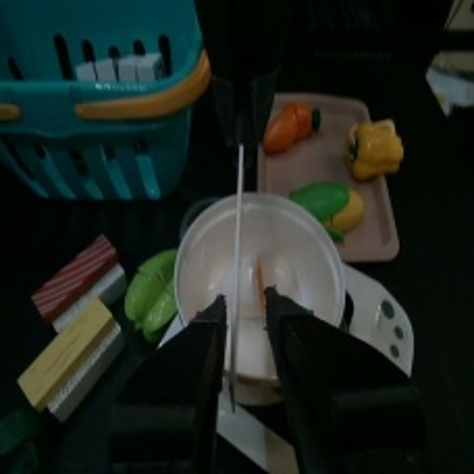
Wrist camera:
Prompt: If you cut the photo in half but wanted to keep the part of the pink tray near x=321, y=156, which half would you keep, right or left?
Response: right

Prompt: Pulling the yellow pepper near x=373, y=148 toward the side edge of the photo it's closest to: right or left?
Response: right

Prompt: Should a centred tool travel away from or towards the right side of the frame to grab the yellow pepper near x=373, y=148?
Response: towards

